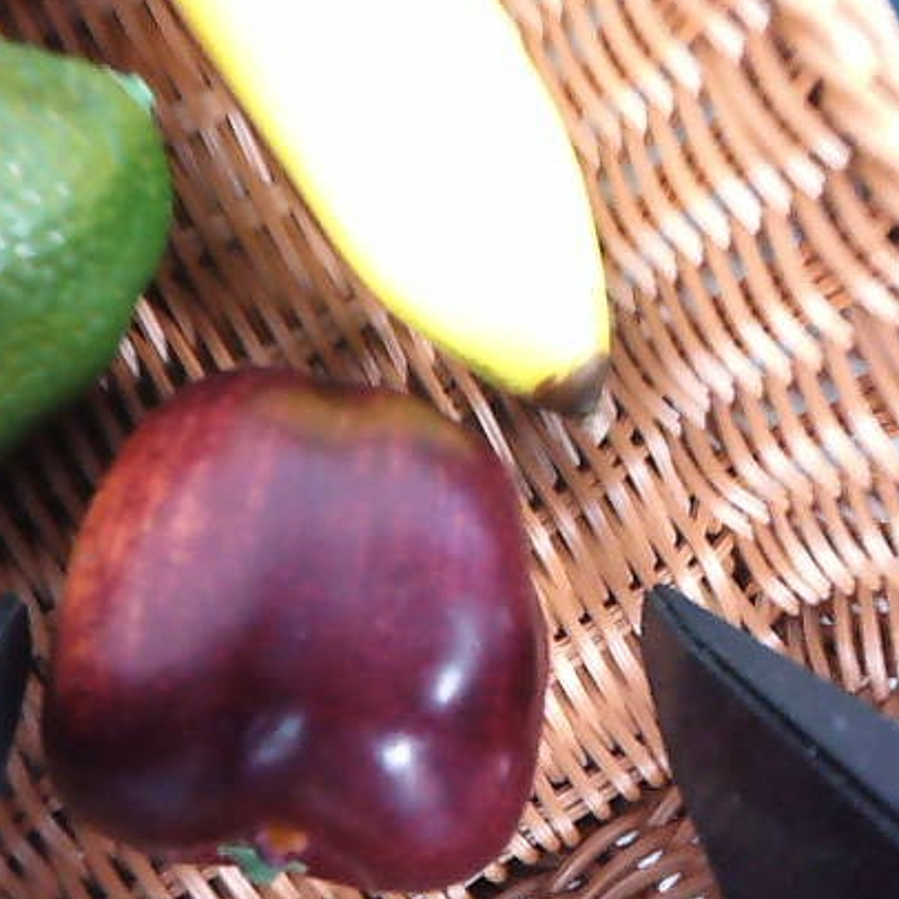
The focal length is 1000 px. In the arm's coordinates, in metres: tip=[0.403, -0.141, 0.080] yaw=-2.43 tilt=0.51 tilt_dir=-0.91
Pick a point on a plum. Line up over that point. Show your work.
Plum: pixel (302, 632)
Spot straight below the gripper: (347, 619)
Error right in the picture ≈ -0.006 m
Error up in the picture ≈ 0.000 m
Picture right, in the arm's axes = (cos(yaw), sin(yaw)) = (cos(-2.43), sin(-2.43)) = (-0.757, -0.653)
Picture up, in the arm's axes = (-sin(yaw), cos(yaw)) = (0.653, -0.757)
Move = error right × picture right + error up × picture up = -0.006 × (-0.757, -0.653) + 0.000 × (0.653, -0.757) = (0.005, 0.004) m
Target = tip + move = (0.403, -0.141) + (0.005, 0.004) = (0.408, -0.137) m
Length of the move = √(0.005² + 0.004²) = 0.006 m
Lined up before moving (within 0.02 m)? 0.006 < 0.02, so yes
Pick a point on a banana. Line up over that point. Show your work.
Banana: pixel (368, 111)
Spot straight below the gripper: (347, 619)
Error right in the picture ≈ 0.003 m
Error up in the picture ≈ 0.065 m
Picture right, in the arm's axes = (cos(yaw), sin(yaw)) = (cos(-2.43), sin(-2.43)) = (-0.757, -0.653)
Picture up, in the arm's axes = (-sin(yaw), cos(yaw)) = (0.653, -0.757)
Move = error right × picture right + error up × picture up = 0.003 × (-0.757, -0.653) + 0.065 × (0.653, -0.757) = (0.040, -0.051) m
Target = tip + move = (0.403, -0.141) + (0.040, -0.051) = (0.443, -0.192) m
Length of the move = √(0.040² + (-0.051)²) = 0.065 m
Lined up before moving (within 0.02 m)? 0.065 ≥ 0.02, so no
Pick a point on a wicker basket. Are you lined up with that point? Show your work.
Wicker basket: pixel (811, 355)
Spot straight below the gripper: (347, 619)
Error right in the picture ≈ 0.066 m
Error up in the picture ≈ 0.035 m
Picture right, in the arm's axes = (cos(yaw), sin(yaw)) = (cos(-2.43), sin(-2.43)) = (-0.757, -0.653)
Picture up, in the arm's axes = (-sin(yaw), cos(yaw)) = (0.653, -0.757)
Move = error right × picture right + error up × picture up = 0.066 × (-0.757, -0.653) + 0.035 × (0.653, -0.757) = (-0.027, -0.070) m
Target = tip + move = (0.403, -0.141) + (-0.027, -0.070) = (0.376, -0.211) m
Length of the move = √((-0.027)² + (-0.070)²) = 0.075 m
Lined up (within 0.02 m)? 0.075 ≥ 0.02, so no
